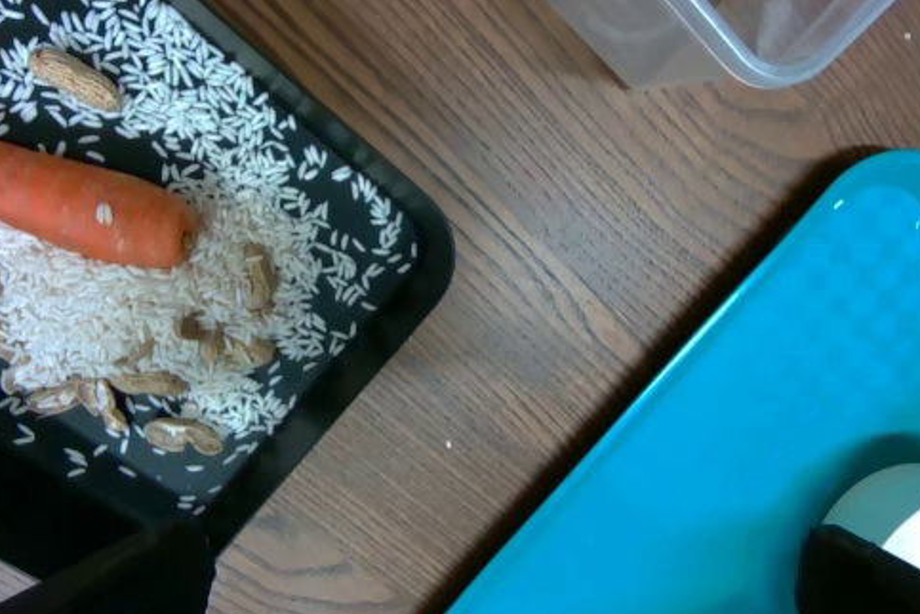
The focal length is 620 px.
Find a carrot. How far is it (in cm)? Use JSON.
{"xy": [54, 195], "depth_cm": 19.6}
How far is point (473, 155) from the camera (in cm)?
24.6
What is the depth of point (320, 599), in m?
0.277
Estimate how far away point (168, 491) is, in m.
0.251
